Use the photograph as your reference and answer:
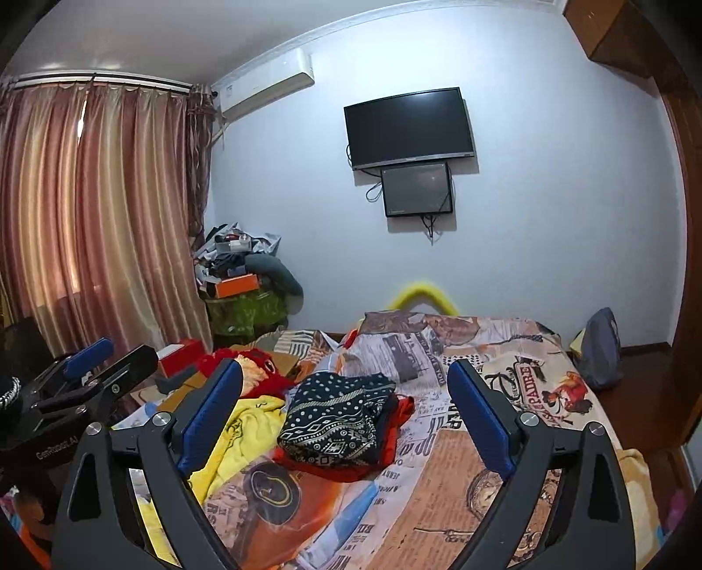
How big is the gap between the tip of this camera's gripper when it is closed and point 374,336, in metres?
0.709

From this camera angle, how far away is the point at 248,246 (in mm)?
1782

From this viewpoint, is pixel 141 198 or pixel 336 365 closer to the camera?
pixel 336 365

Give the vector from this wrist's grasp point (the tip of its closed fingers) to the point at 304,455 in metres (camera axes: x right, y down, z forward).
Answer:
(-0.074, 0.278, 0.313)

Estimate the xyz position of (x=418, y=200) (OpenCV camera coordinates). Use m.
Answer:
(0.424, -0.504, 1.406)

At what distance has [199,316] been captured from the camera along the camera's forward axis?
1737 millimetres

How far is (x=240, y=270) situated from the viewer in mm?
1602

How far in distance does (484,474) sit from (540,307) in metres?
1.400

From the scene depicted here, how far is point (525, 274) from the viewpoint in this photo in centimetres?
132.1

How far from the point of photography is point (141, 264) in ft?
4.837

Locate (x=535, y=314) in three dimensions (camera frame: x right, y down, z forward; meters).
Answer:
(1.179, 0.145, 1.346)

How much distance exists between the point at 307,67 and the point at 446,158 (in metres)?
1.176

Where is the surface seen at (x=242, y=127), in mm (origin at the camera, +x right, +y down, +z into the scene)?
(-827, -1351, 1830)

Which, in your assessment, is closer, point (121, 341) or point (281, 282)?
point (121, 341)

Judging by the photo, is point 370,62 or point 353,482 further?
point 370,62

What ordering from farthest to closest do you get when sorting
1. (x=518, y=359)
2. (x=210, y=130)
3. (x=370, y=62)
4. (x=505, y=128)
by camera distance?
(x=210, y=130), (x=370, y=62), (x=505, y=128), (x=518, y=359)

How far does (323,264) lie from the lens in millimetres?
1853

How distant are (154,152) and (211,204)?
75.5cm

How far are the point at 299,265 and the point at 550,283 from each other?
1694 mm

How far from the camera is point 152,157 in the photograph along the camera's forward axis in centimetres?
146.0

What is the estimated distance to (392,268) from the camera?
166.1 cm

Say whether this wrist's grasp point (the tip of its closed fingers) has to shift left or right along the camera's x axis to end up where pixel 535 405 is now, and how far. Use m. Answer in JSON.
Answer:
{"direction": "right", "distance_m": 0.477}

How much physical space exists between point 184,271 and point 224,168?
971 mm

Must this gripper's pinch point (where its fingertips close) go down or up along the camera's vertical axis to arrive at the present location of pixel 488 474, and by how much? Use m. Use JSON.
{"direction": "down", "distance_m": 0.271}

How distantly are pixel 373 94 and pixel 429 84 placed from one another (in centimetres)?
36.7

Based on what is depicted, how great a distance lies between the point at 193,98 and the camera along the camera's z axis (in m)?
1.646

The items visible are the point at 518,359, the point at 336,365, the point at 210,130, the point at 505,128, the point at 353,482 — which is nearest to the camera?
the point at 353,482
